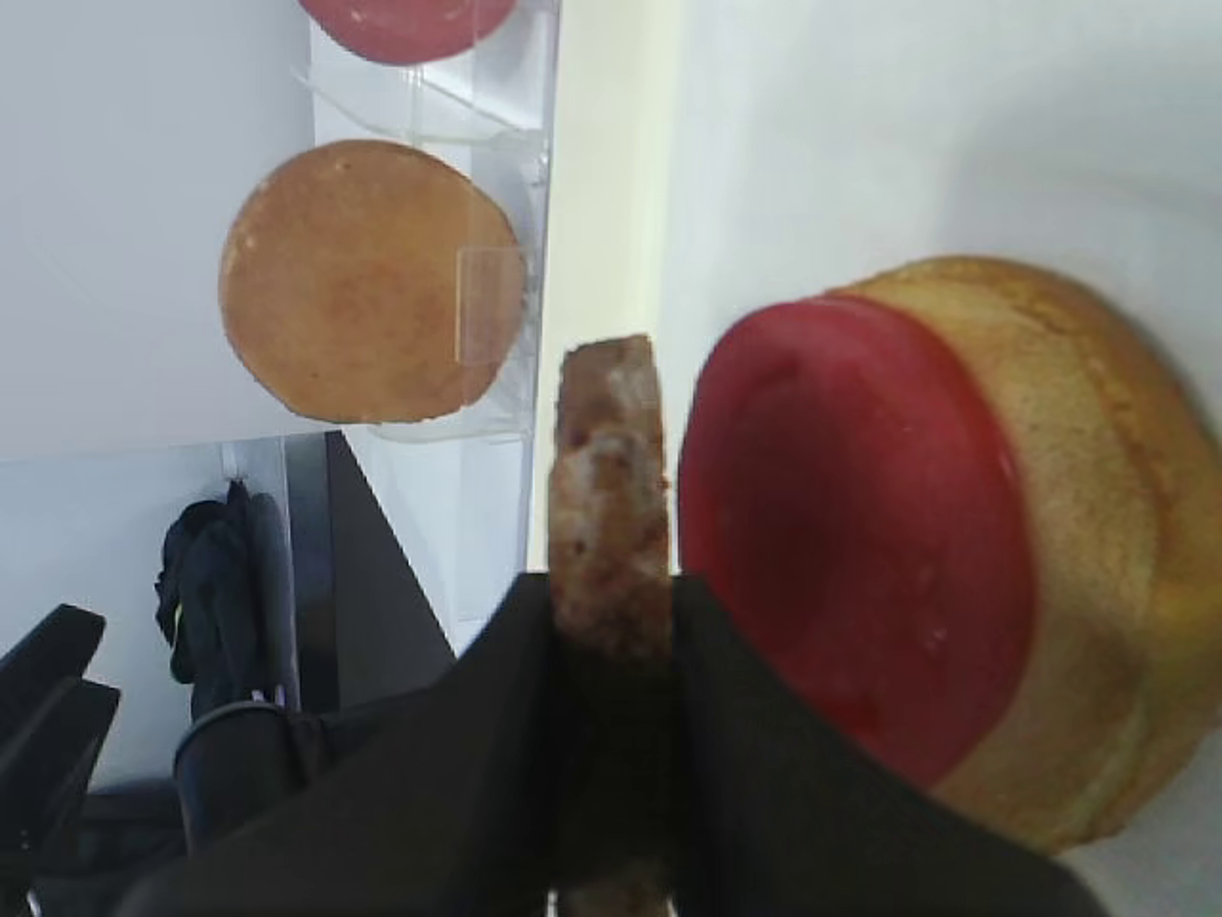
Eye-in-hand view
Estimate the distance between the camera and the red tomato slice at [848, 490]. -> 146 millimeters, roughly.
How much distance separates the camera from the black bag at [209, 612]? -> Maybe 1298 millimeters.
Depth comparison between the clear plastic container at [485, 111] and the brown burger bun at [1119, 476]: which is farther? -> It's the clear plastic container.
